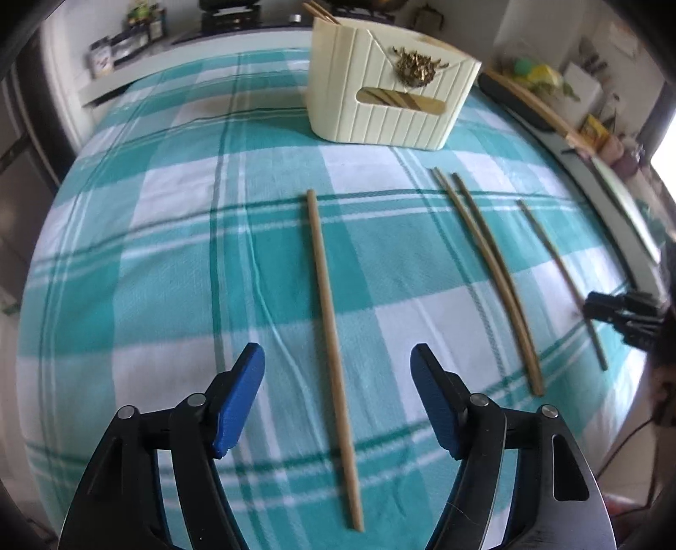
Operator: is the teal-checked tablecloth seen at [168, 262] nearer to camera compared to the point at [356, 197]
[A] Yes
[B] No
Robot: A
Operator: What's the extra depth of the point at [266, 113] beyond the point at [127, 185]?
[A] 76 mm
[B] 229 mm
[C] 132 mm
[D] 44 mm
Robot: A
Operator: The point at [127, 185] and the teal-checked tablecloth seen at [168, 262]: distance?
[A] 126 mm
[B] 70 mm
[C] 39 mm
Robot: A
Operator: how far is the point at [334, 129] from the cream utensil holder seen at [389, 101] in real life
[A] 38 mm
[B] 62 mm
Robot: B
